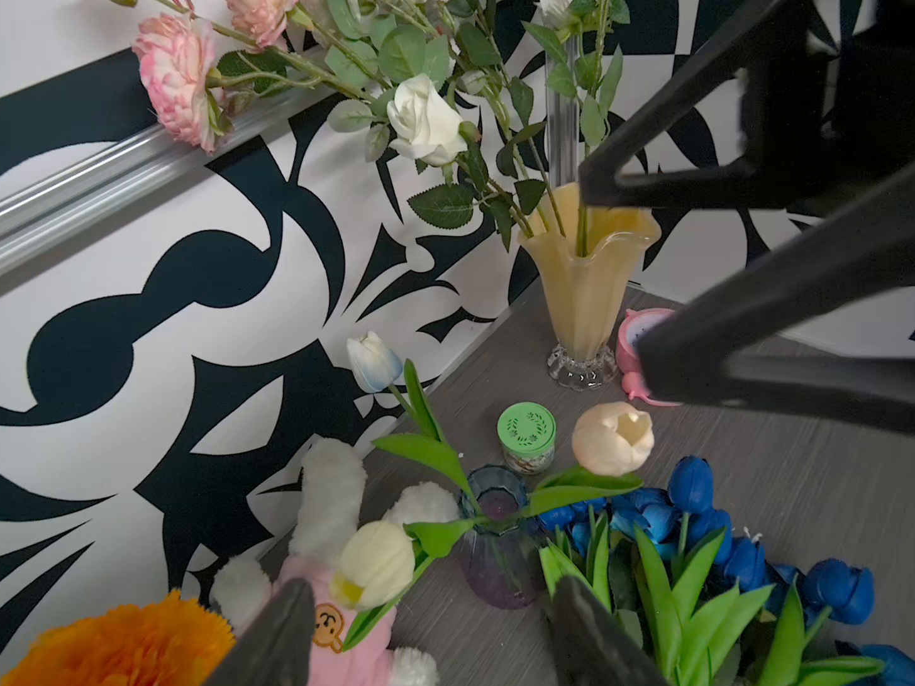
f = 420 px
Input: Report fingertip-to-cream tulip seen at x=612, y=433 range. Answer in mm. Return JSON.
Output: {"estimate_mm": 132}
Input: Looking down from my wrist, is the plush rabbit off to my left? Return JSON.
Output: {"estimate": true}
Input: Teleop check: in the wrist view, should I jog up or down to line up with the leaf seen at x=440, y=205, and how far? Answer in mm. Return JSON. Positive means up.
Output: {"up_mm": 40}
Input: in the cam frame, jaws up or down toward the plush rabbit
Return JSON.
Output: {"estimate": "down"}
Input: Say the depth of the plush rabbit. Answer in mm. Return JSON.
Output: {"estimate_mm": 367}
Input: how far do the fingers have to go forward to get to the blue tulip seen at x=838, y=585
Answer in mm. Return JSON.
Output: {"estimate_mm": 150}
